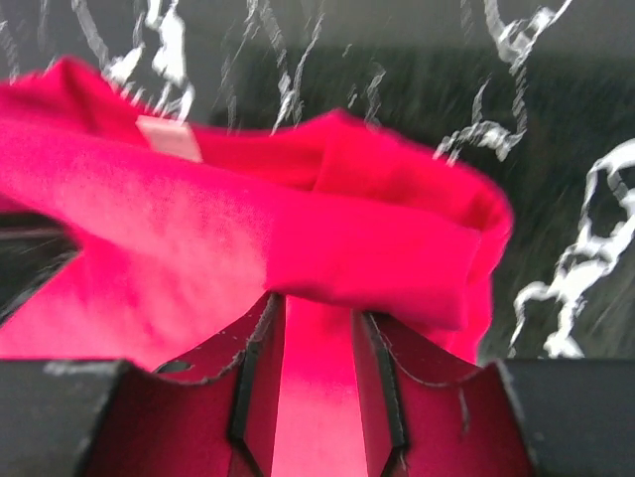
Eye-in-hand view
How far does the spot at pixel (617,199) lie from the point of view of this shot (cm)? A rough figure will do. 13 cm
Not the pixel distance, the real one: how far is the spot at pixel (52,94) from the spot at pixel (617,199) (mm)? 256 mm
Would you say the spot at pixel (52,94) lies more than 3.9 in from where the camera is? yes
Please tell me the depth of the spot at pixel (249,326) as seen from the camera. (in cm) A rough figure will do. 10 cm
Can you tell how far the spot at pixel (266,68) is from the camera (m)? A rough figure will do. 0.17 m
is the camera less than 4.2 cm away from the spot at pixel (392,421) no
